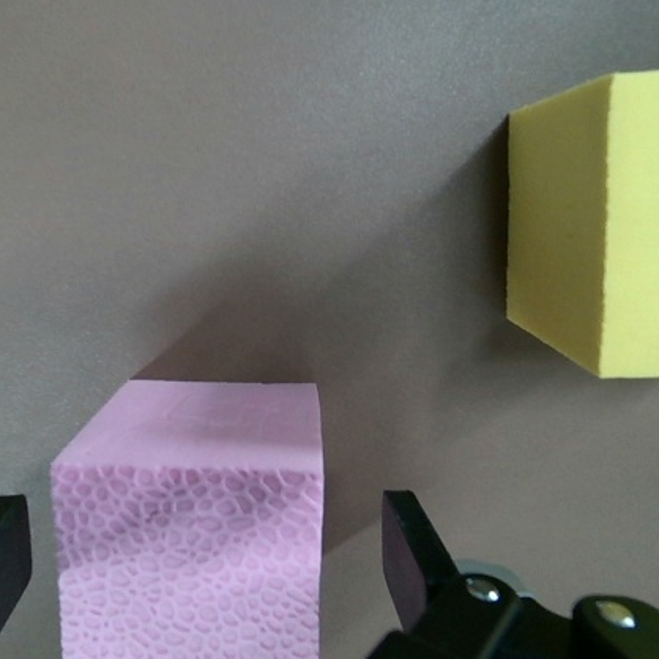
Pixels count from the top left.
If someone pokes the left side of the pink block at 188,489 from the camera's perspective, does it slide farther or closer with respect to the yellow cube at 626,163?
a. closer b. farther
a
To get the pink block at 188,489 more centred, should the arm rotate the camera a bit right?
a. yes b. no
b
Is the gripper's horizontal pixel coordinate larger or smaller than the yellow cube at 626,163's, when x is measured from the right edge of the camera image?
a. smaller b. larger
b
